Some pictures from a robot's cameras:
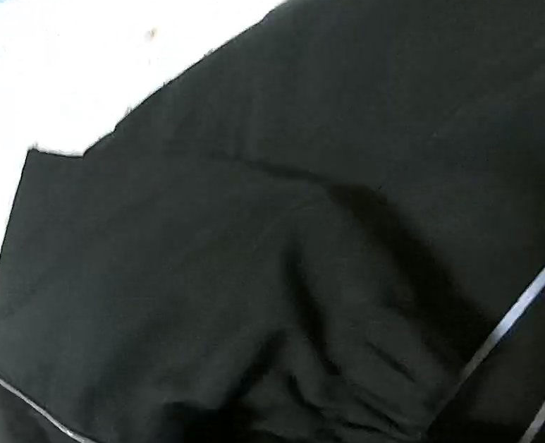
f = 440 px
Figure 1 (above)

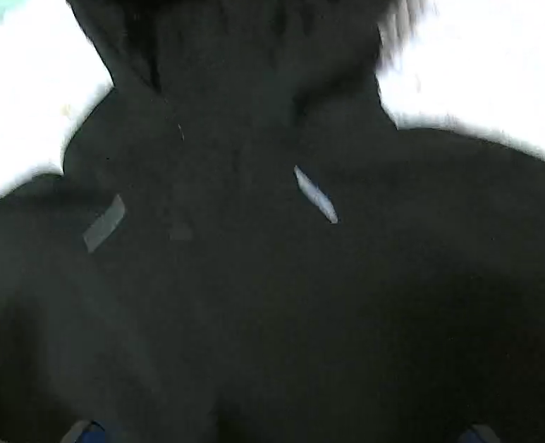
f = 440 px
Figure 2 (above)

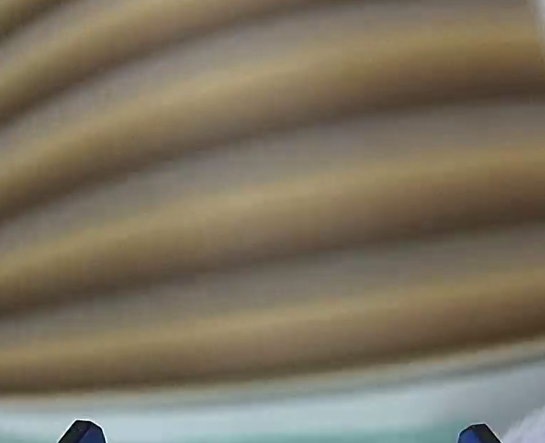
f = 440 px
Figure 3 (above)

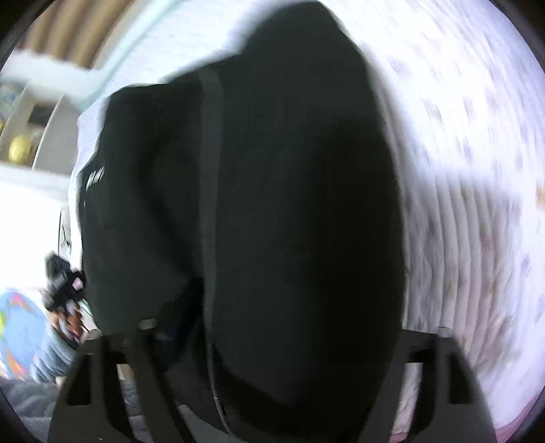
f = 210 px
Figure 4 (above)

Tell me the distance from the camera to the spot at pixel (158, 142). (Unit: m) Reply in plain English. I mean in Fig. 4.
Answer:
The spot at pixel (158, 142) sits about 0.14 m away.
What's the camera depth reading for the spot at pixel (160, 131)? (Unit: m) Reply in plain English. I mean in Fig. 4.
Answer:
It's 0.14 m away.
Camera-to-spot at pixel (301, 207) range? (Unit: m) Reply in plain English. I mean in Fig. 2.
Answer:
That's 0.22 m.
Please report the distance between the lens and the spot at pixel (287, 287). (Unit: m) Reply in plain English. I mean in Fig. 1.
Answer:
Estimated at 0.10 m.
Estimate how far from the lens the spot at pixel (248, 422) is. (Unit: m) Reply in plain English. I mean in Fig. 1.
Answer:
Estimated at 0.10 m.
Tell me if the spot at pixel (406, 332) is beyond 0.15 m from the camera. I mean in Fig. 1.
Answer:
No
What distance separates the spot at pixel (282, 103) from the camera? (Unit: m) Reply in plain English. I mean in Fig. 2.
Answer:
I'd estimate 0.25 m.
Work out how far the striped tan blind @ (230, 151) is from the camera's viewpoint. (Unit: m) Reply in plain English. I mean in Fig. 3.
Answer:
Close to 0.74 m.
